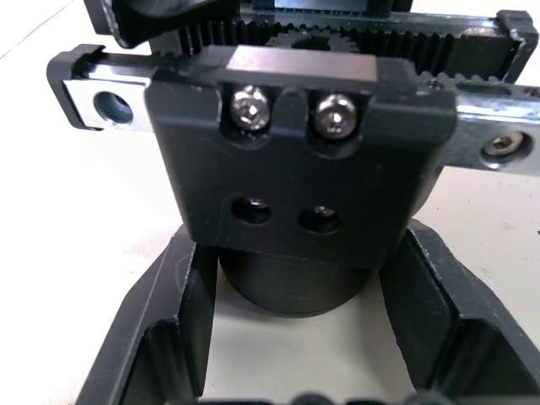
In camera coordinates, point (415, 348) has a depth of 6.7 centimeters.
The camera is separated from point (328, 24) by 6.2 centimeters.
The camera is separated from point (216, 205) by 5.8 centimeters.
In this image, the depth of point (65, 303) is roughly 9.2 centimeters.
